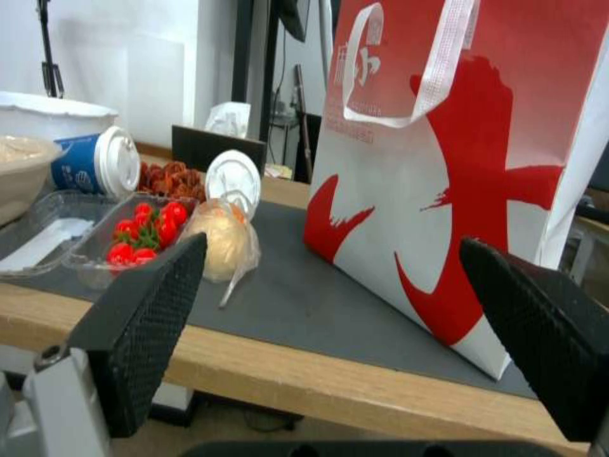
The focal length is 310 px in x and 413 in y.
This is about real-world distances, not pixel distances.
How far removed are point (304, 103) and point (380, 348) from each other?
2517 millimetres

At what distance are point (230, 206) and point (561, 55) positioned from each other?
1.089ft

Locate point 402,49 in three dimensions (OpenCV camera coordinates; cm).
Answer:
(9.9, -13.8, 31.1)

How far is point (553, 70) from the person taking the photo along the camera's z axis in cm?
23.3

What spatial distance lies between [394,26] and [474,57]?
86 mm

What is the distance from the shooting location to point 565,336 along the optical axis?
0.075 metres

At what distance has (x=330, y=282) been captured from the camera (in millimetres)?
381

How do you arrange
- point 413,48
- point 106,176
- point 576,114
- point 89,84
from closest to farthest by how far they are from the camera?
1. point 576,114
2. point 413,48
3. point 106,176
4. point 89,84

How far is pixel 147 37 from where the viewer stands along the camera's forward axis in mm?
761

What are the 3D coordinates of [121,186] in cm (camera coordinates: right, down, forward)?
(-28.6, -5.1, 47.5)

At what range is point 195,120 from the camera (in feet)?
2.800

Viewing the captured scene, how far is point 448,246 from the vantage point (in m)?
0.295

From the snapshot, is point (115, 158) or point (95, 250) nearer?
point (95, 250)

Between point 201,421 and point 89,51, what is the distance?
952 mm

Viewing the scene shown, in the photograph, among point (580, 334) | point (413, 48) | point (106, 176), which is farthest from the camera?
point (106, 176)

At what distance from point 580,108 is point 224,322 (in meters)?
0.312

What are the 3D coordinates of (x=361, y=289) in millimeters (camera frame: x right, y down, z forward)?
(69, 55, 378)

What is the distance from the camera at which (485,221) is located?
27.2 cm

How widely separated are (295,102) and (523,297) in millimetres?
2695

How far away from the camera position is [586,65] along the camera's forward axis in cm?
22.0

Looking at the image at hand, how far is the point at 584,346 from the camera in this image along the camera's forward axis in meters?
0.071

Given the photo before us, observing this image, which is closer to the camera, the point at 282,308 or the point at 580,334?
the point at 580,334

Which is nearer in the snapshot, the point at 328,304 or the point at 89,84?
the point at 328,304
